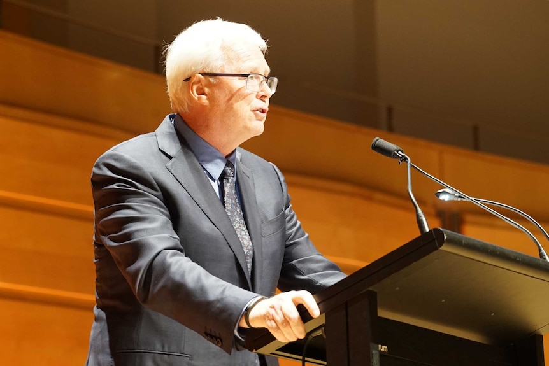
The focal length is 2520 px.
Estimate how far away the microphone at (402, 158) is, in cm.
454.2
